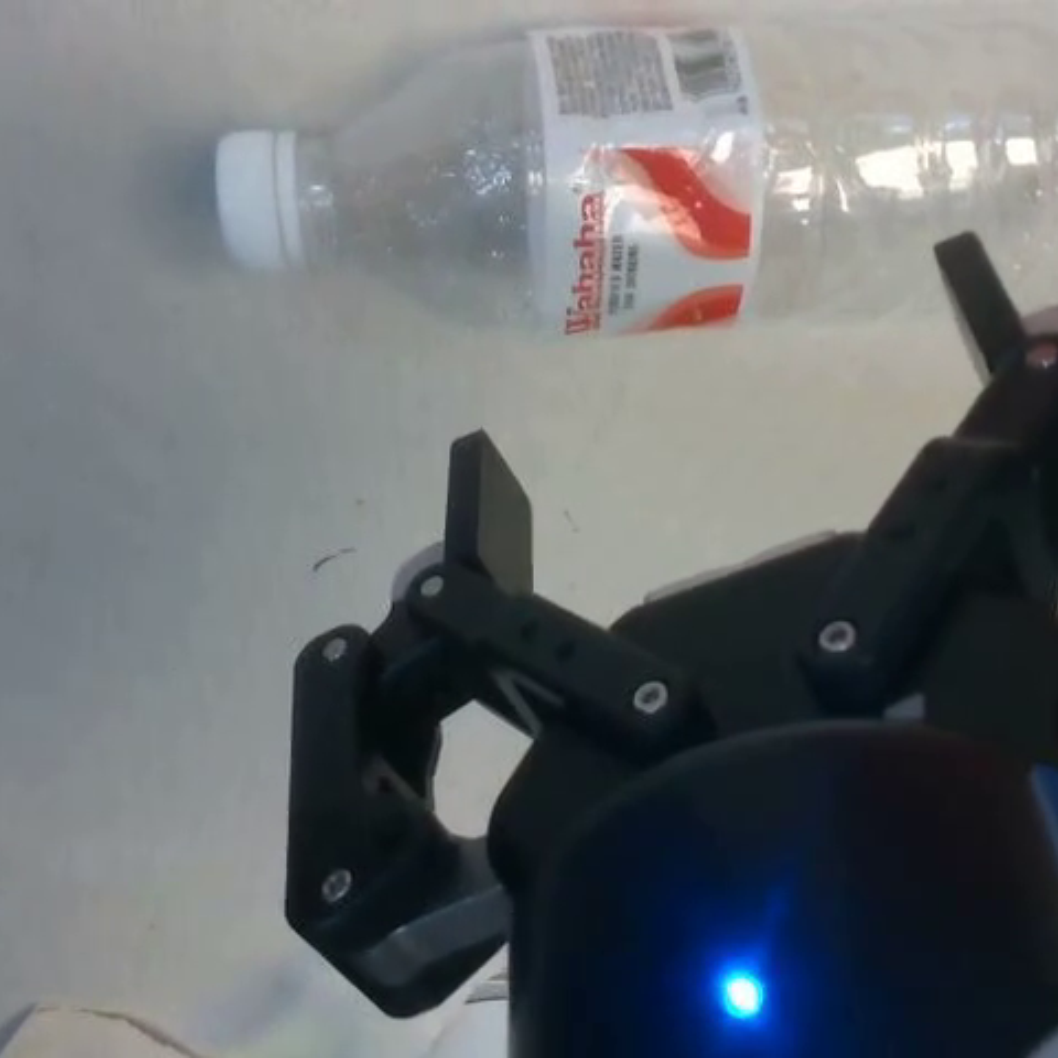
**Question:** need width of the white cap at pixel (258,210)
**Answer:** 0.017 m.

**Question:** Could you tell me how long the white cap at pixel (258,210) is in the real world?
**Answer:** 0.031 m.

